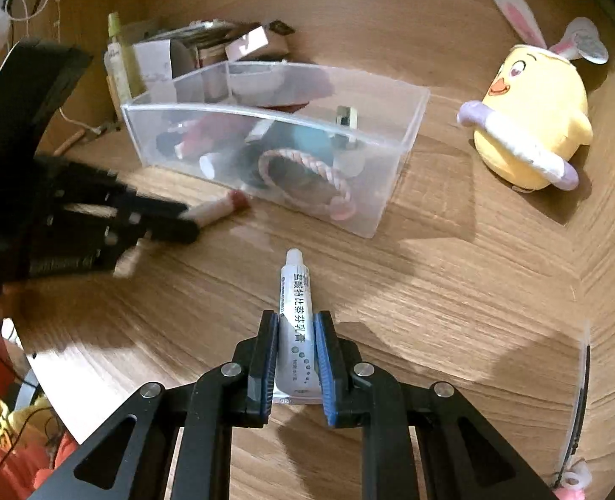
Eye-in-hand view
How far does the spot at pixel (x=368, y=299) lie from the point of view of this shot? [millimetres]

143 millimetres

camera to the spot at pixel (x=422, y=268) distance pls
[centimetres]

15.8 centimetres

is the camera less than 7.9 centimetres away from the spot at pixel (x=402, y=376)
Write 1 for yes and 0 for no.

0

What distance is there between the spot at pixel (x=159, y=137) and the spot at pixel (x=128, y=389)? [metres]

0.203 metres

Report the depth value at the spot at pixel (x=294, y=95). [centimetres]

26.9 centimetres

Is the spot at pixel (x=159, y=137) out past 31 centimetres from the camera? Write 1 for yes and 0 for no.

0

